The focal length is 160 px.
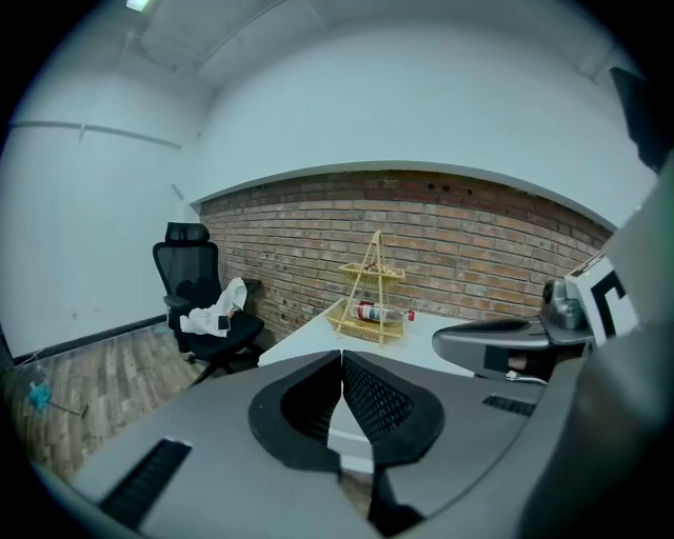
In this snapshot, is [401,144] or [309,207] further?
[309,207]

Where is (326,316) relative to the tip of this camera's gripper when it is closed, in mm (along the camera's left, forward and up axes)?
(46, 398, -91)

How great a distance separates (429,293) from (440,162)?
1.910 feet

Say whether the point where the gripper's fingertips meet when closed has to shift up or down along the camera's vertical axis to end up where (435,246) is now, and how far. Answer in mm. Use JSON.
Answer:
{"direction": "up", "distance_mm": 173}

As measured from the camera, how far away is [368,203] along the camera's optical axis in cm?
76.7

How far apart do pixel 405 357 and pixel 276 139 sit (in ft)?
4.191

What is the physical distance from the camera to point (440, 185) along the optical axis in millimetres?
620

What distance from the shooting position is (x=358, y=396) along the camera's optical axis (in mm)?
86

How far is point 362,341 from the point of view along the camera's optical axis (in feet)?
1.530

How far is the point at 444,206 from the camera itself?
0.628 m

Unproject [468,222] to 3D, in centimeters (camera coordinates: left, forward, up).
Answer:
(-59.4, 59.5, 22.9)

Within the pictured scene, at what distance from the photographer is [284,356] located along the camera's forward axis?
14.69 inches

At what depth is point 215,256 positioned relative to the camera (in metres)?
1.081

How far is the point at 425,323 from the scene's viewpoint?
0.606 m

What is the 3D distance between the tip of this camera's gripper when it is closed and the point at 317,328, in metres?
0.443

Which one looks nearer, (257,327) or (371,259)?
(371,259)

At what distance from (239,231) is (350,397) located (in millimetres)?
1427

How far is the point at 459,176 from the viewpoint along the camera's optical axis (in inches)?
22.64

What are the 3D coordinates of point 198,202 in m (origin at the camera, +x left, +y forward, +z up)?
(1.534, 1.326, 0.766)

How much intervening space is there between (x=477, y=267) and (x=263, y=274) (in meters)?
1.293

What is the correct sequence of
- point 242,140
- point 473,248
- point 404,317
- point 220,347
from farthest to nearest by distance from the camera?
1. point 242,140
2. point 220,347
3. point 473,248
4. point 404,317

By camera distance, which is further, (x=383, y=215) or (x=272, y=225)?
(x=272, y=225)

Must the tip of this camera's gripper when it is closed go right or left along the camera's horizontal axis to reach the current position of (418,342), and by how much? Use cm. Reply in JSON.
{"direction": "right", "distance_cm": 25.7}

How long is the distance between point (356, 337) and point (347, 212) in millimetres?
625

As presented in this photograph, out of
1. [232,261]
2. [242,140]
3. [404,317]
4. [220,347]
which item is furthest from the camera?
[232,261]

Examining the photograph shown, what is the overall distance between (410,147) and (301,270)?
2.799ft

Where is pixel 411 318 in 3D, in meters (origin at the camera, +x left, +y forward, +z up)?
(-0.238, 0.485, -0.151)
